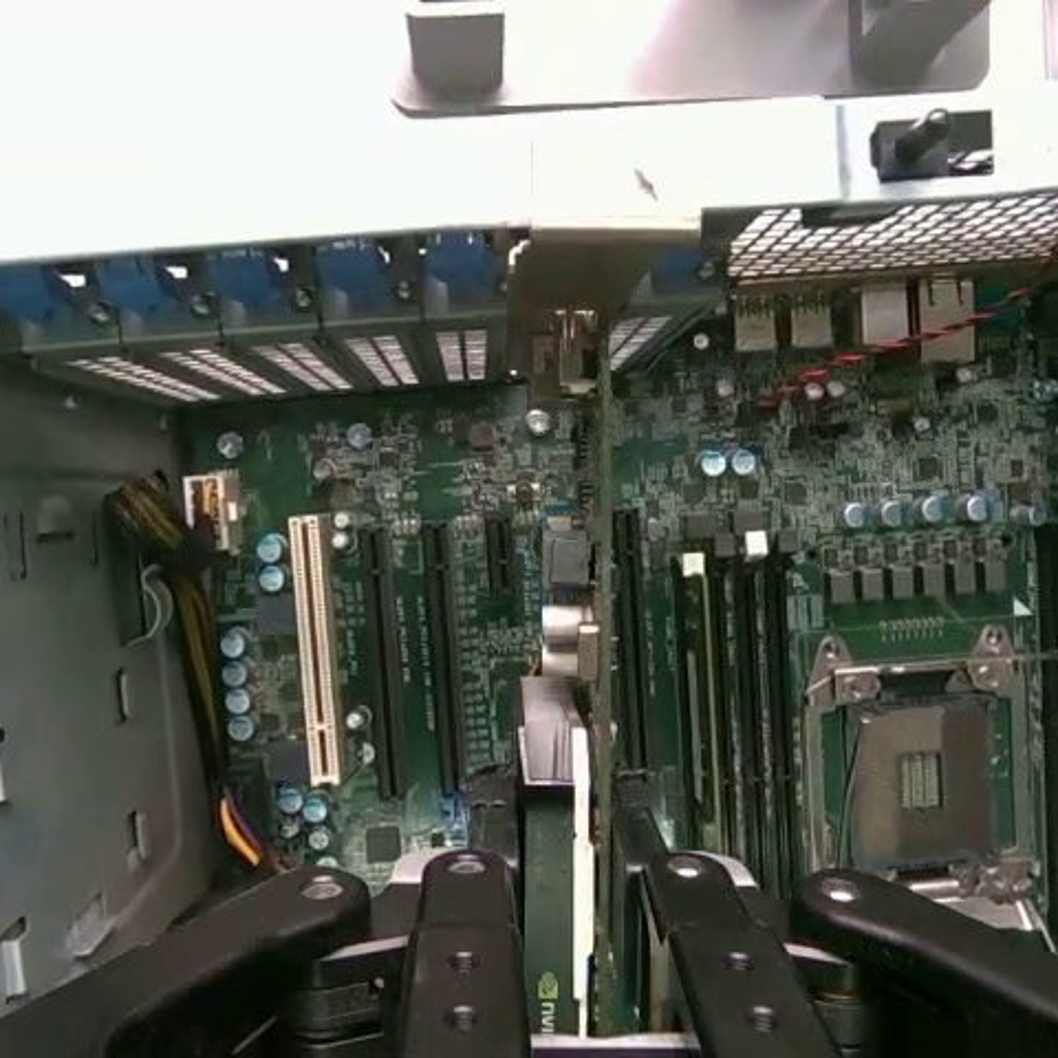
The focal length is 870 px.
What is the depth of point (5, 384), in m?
0.180
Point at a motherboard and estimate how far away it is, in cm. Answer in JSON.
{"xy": [858, 472], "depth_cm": 28.7}
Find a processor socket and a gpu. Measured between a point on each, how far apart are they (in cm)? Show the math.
Processor socket: at (915, 774), depth ≈ 29.1 cm
Gpu: at (556, 761), depth ≈ 14.1 cm
Offset in the image plane ≈ 13.8 cm
Depth offset = 29.1 - 14.1 = 15.0 cm
Total distance = √(offset in the image plane² + depth offset²) = √(13.8² + 15.0²) = 20.4 cm
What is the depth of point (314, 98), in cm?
29.0
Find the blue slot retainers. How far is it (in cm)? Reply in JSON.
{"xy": [243, 287], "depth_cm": 16.3}
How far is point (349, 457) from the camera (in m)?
0.282
